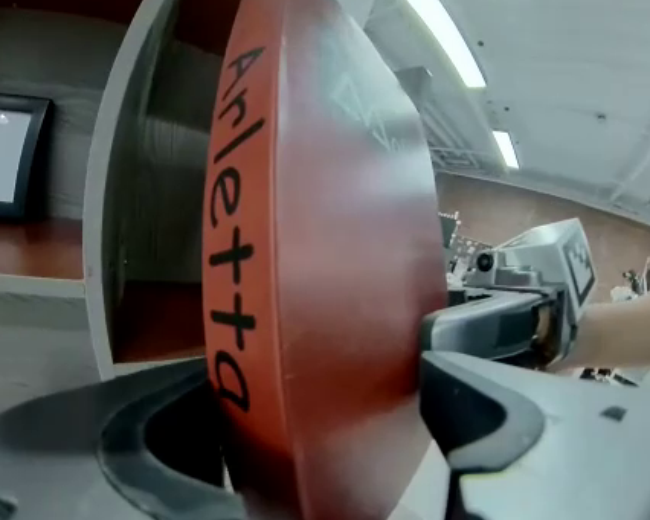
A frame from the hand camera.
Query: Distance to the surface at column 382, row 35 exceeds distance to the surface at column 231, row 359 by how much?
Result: 1.544 meters
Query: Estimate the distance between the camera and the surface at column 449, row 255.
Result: 2.026 meters
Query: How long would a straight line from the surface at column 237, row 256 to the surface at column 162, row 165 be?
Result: 0.213 meters
